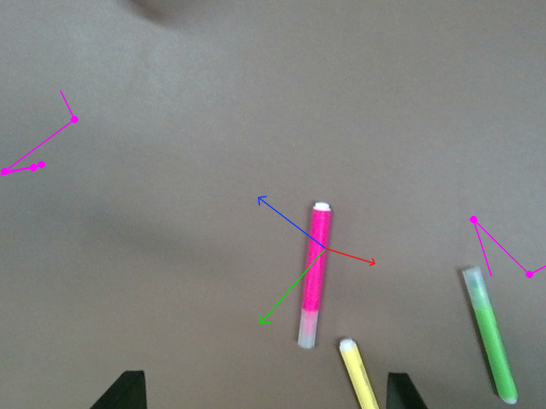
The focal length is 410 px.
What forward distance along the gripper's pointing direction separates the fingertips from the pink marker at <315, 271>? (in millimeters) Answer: It's 200 millimetres.
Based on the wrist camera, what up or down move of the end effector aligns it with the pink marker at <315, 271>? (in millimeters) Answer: 19 millimetres up in the tool frame.
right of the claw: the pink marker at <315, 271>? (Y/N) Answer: Y.
